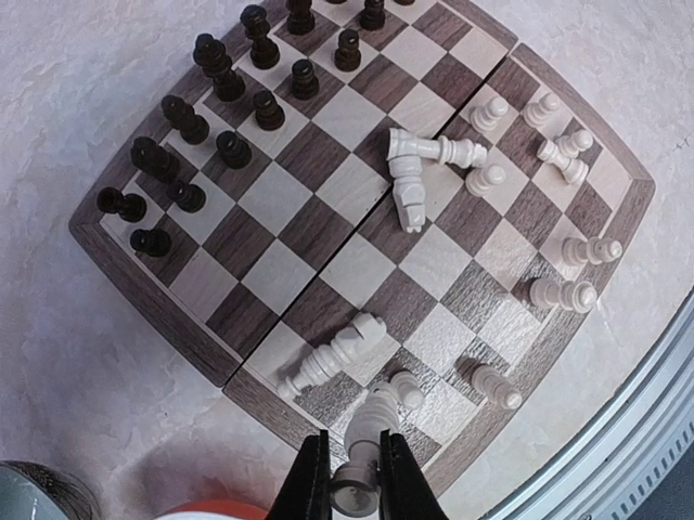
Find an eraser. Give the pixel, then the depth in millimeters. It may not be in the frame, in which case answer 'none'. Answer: none
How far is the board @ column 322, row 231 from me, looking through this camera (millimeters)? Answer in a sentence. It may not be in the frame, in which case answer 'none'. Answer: The z-distance from the camera to the board @ column 322, row 231 is 201 mm.
